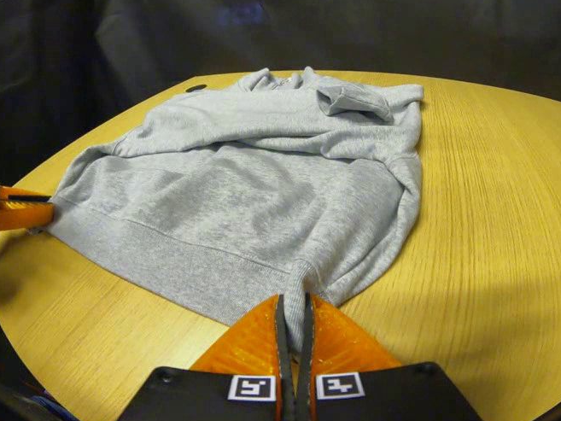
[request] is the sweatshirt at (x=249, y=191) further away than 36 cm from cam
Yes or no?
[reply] No
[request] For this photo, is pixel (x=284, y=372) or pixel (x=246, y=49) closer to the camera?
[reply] pixel (x=284, y=372)
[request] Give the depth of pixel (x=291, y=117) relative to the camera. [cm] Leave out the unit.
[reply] 31.8
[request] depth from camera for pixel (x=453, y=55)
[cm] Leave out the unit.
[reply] 40.7
